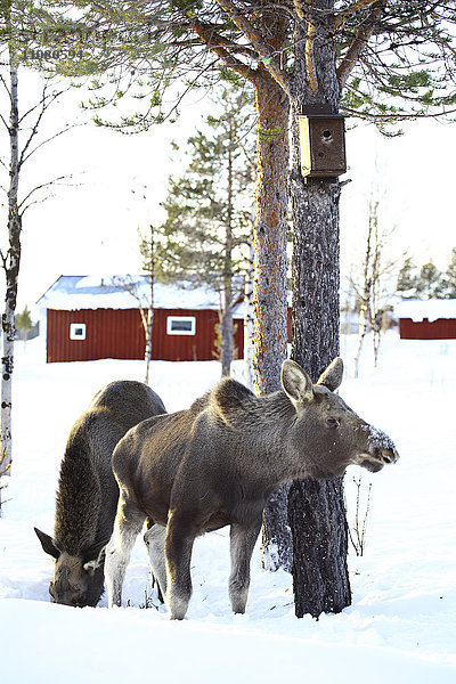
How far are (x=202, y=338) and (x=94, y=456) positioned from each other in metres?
28.6

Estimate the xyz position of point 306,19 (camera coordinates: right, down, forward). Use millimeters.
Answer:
(644, -2656, 5266)

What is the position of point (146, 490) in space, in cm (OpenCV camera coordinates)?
(-63, 115, 495)

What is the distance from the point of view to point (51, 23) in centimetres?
657

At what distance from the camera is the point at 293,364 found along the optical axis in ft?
14.1

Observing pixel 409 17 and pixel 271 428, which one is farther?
pixel 409 17

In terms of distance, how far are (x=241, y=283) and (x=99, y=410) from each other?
19.4 m

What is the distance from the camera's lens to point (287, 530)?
685cm

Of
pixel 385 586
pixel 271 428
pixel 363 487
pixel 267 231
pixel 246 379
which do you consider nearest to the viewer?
pixel 271 428

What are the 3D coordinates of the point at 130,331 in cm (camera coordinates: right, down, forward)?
(-523, -58, 3428)

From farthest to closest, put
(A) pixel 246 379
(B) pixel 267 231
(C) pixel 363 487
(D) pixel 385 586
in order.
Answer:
(A) pixel 246 379
(C) pixel 363 487
(B) pixel 267 231
(D) pixel 385 586

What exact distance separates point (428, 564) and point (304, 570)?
91.8 inches

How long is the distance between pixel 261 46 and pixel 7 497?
341 inches

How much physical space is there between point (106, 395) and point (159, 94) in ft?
12.6

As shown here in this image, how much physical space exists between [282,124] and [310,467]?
4.34m

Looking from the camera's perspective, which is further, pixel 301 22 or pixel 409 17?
pixel 409 17

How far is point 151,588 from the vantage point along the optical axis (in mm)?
6609

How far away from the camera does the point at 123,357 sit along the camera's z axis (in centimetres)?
3459

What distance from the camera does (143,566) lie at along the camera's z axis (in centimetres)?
716

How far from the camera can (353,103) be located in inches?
330

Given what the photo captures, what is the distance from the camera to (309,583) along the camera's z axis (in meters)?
5.09

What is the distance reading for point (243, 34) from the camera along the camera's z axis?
22.5 ft

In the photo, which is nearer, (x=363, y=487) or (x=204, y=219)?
(x=363, y=487)
